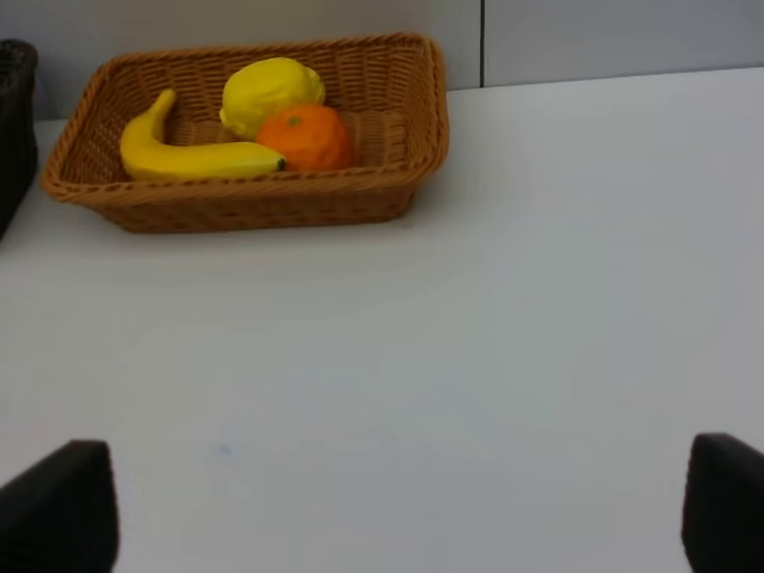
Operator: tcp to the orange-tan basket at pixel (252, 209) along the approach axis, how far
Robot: It's 42.0 centimeters.
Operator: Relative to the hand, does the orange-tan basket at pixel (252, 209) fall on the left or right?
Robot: Should be left.
